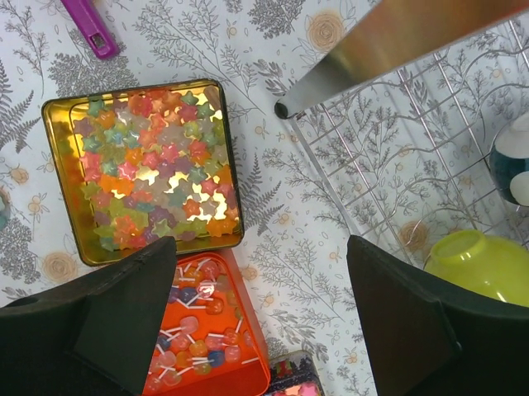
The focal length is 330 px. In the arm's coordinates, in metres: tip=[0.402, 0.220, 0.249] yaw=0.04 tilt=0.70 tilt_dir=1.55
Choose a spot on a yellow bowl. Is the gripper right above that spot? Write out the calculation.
Yellow bowl: pixel (489, 266)
Spot straight below the gripper: (253, 183)
Error right in the picture ≈ 0.216 m
Error up in the picture ≈ -0.065 m
Picture right, in the arm's axes = (cos(yaw), sin(yaw)) = (cos(0.04), sin(0.04)) = (0.999, 0.040)
Picture up, in the arm's axes = (-sin(yaw), cos(yaw)) = (-0.040, 0.999)
Move = error right * picture right + error up * picture up = 0.216 * (0.999, 0.040) + (-0.065) * (-0.040, 0.999) = (0.218, -0.056) m
New position = tip + move = (0.402, 0.220) + (0.218, -0.056) = (0.620, 0.164) m
Distance to move = sqrt(0.218^2 + (-0.056)^2) = 0.225 m
Lined up (within 0.02 m)? 0.225 >= 0.02, so no
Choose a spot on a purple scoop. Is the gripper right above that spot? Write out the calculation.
Purple scoop: pixel (85, 16)
Spot straight below the gripper: (253, 183)
Error right in the picture ≈ -0.161 m
Error up in the picture ≈ 0.167 m
Picture right, in the arm's axes = (cos(yaw), sin(yaw)) = (cos(0.04), sin(0.04)) = (0.999, 0.040)
Picture up, in the arm's axes = (-sin(yaw), cos(yaw)) = (-0.040, 0.999)
Move = error right * picture right + error up * picture up = -0.161 * (0.999, 0.040) + 0.167 * (-0.040, 0.999) = (-0.168, 0.160) m
New position = tip + move = (0.402, 0.220) + (-0.168, 0.160) = (0.234, 0.380) m
Distance to move = sqrt((-0.168)^2 + 0.160^2) = 0.232 m
Lined up (within 0.02 m)? 0.232 >= 0.02, so no
